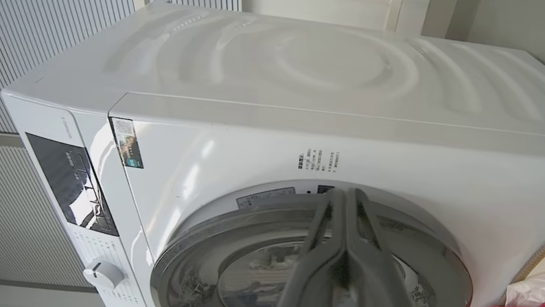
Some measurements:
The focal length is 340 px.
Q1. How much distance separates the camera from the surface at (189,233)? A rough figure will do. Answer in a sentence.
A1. From the viewpoint of this photo, the surface at (189,233) is 44 centimeters away.

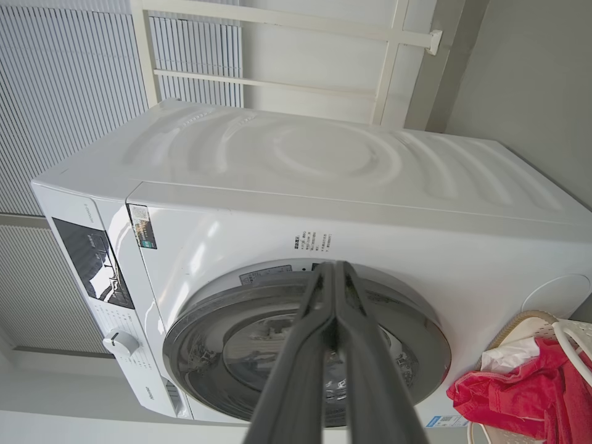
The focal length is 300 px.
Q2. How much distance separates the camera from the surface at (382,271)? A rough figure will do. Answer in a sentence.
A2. From the viewpoint of this photo, the surface at (382,271) is 44 centimeters away.

